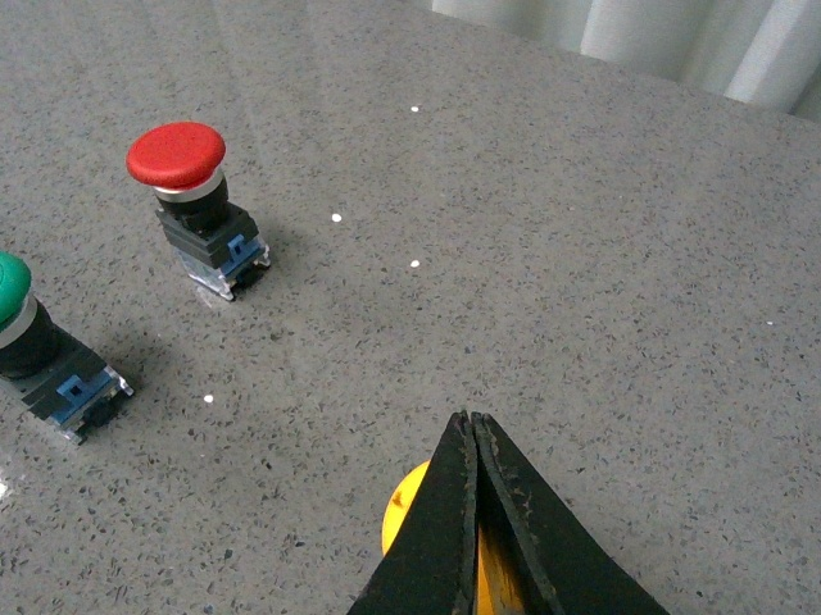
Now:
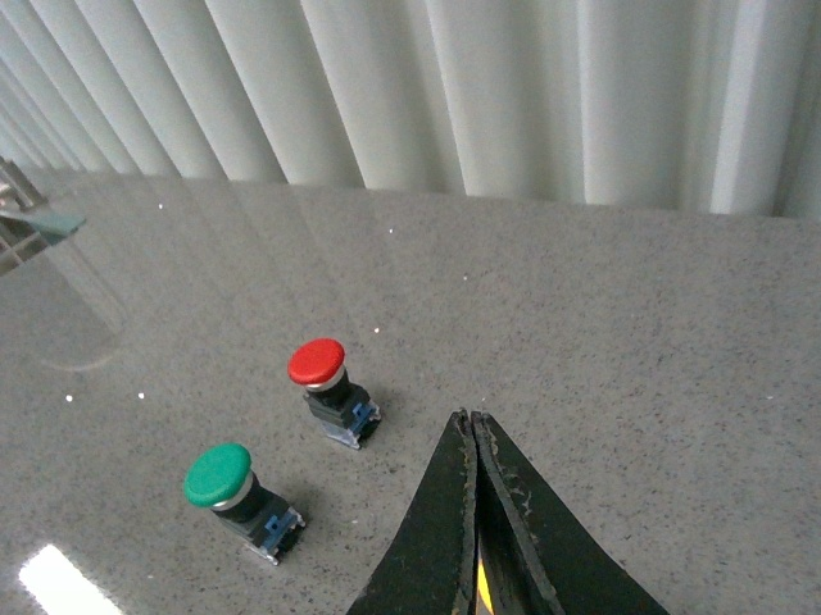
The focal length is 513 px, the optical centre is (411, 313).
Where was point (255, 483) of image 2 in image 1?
[43, 321]
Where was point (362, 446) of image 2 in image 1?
[237, 298]
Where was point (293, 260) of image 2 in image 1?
[182, 40]
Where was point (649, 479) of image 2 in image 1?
[617, 400]
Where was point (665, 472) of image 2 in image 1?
[637, 394]
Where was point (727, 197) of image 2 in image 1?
[750, 85]
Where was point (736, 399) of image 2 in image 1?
[733, 318]
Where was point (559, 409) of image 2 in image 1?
[514, 293]
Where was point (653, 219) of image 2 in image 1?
[659, 90]
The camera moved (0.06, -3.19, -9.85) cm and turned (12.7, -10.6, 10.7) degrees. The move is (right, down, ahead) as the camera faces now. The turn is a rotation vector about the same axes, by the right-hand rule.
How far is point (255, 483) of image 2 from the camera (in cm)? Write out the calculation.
Same point in image 1: (43, 321)
Lens distortion: small
Without the rotation = (43, 321) rotated by (-12.7, 10.6, -10.7) degrees = (177, 486)
Parallax in x = 177 − 255 = -78 px
Pixels from centre = 177 − 411 = -234 px
Depth = (focal length × move right − pixels from centre × move ahead) / parallax = (513 × 0.06 − (-234) × (-9.85)) / (-78) = (30.78 − 2304.9) / (-78) = -2274.12 / (-78) = 29.2 cm
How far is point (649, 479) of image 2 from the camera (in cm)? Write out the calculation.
Same point in image 1: (617, 400)
Lens distortion: small
Without the rotation = (617, 400) rotated by (-12.7, 10.6, -10.7) degrees = (782, 482)
Parallax in x = 782 − 649 = 133 px
Pixels from centre = 782 − 411 = 371 px
Depth = (focal length × move right − pixels from centre × move ahead) / parallax = (513 × 0.06 − 371 × (-9.85)) / 133 = (30.78 − (-3654.35)) / 133 = 3685.13 / 133 = 27.7 cm
